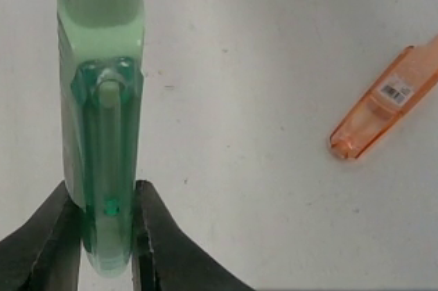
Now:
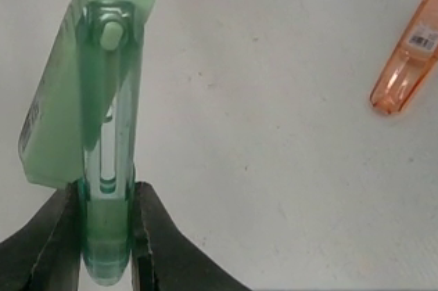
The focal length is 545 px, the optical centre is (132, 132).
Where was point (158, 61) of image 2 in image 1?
hidden
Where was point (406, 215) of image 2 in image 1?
[341, 266]
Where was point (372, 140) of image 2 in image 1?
[322, 181]
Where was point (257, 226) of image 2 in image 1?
hidden
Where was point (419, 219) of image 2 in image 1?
[353, 273]
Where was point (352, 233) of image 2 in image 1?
[282, 273]
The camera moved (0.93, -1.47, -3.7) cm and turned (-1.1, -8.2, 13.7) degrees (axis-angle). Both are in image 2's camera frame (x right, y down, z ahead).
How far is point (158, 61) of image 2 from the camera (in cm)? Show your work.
Same point in image 1: hidden, so can't triangulate
Depth by eye: about 41.9 cm
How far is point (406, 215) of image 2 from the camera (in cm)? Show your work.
Same point in image 1: (341, 266)
Lens distortion: small
Without the rotation = (341, 266) rotated by (1.1, 8.2, -13.7) degrees = (462, 198)
Disparity in x = 462 - 406 = 56 px
Pixels from centre = 462 - 132 = 330 px
Depth = (focal length * move right - pixels from centre * move ahead) / disparity = (545 * 0.93 - 330 * (-3.7)) / 56 = (506.85 - (-1221)) / 56 = 1727.85 / 56 = 30.9 cm
